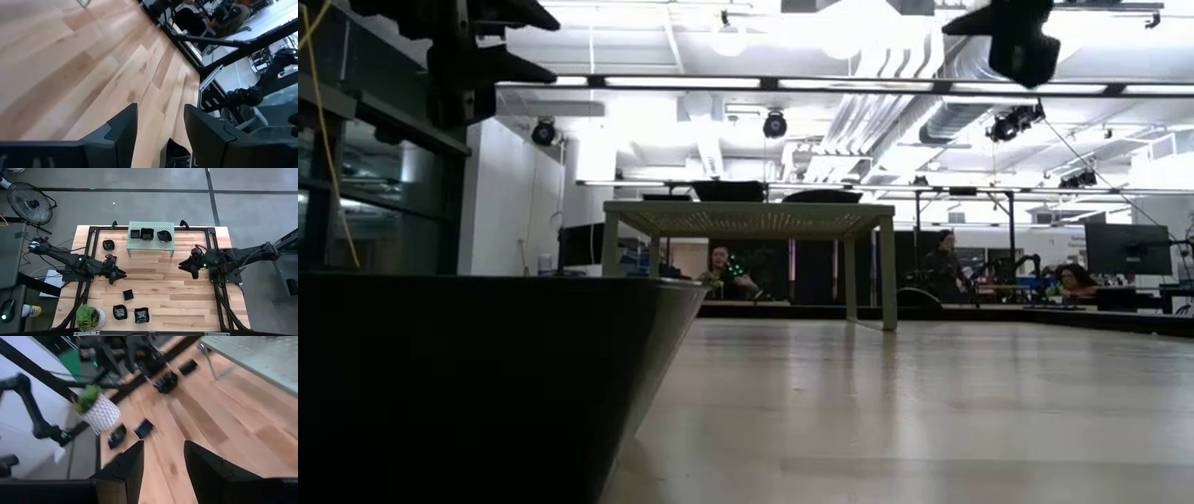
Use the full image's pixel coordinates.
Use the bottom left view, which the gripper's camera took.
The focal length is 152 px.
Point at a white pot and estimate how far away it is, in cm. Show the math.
Pixel: (100, 410)
Opposite edges: (91, 427), (112, 402)
Span in pixels = √((112 - 91)² + (427 - 402)²) = 33 px
Physical span ≈ 13.4 cm
Depth = focal length × physical span / span in pixels = 152 × 13.4 / 33 = 61.7 cm
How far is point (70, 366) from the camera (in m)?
2.900
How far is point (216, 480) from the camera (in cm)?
6.3
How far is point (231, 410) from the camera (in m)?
0.379
